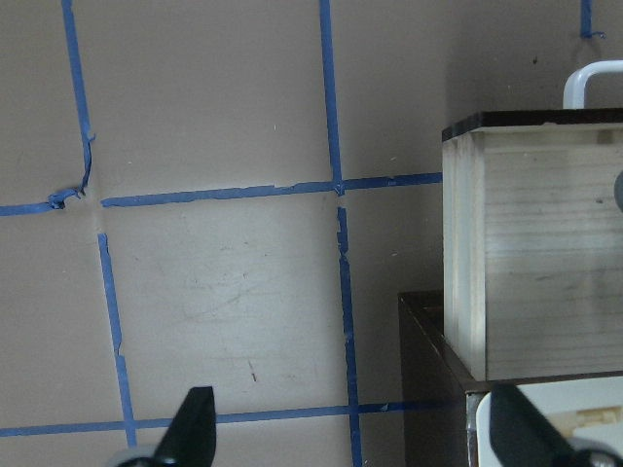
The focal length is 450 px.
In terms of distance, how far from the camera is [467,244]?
302mm

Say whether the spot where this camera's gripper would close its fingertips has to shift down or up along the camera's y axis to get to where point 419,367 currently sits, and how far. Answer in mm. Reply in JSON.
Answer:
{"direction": "down", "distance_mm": 55}

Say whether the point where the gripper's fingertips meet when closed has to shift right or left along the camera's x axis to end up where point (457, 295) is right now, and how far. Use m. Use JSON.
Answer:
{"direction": "right", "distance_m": 0.090}

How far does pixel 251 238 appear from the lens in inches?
17.86

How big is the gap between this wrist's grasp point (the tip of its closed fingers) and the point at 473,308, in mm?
168

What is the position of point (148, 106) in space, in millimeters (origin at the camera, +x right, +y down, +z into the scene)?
(-160, -124, 435)

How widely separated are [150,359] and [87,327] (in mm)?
73

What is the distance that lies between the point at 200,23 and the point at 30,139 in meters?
0.201

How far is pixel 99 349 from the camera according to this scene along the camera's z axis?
0.471m

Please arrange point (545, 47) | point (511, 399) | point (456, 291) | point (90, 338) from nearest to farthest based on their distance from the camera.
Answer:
point (511, 399)
point (456, 291)
point (545, 47)
point (90, 338)

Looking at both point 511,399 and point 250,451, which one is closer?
point 511,399

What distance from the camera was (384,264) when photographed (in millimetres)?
457

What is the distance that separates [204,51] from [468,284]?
319 millimetres

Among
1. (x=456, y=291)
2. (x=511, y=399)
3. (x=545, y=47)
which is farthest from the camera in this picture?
(x=545, y=47)

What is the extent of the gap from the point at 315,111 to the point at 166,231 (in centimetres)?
18.9

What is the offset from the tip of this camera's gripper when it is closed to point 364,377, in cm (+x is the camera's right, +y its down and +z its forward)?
(4.1, 9.2, 31.5)

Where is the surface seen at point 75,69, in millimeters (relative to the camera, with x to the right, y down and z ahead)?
(-228, -159, 430)

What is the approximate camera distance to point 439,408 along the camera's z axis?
322mm

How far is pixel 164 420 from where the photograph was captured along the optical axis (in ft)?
1.583

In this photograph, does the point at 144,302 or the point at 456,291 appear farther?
the point at 144,302

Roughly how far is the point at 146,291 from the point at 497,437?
0.395m

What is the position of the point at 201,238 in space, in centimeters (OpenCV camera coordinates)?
(-11.4, 0.4, 45.4)

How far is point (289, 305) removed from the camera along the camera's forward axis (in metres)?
0.464

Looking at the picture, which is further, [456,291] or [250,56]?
[250,56]

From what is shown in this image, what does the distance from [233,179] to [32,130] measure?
0.200 m

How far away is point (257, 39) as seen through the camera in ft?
1.397

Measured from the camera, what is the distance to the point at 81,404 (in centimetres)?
48.0
